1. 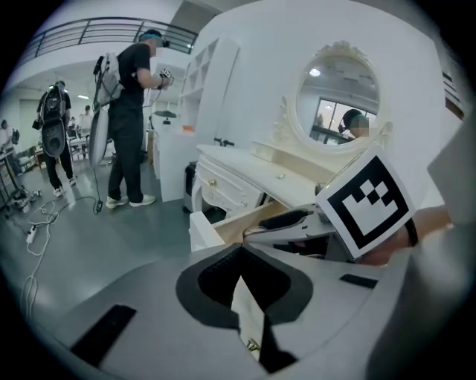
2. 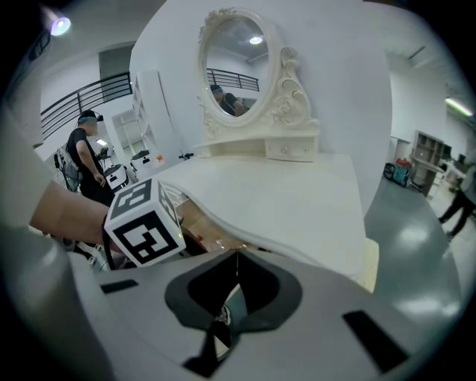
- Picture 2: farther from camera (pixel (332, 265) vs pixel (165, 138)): pixel (165, 138)
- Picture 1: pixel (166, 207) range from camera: 108.1 centimeters
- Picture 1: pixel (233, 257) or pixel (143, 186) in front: pixel (233, 257)
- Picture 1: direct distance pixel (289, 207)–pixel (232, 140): 91.5 centimeters
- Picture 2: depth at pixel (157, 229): 9.2 centimeters
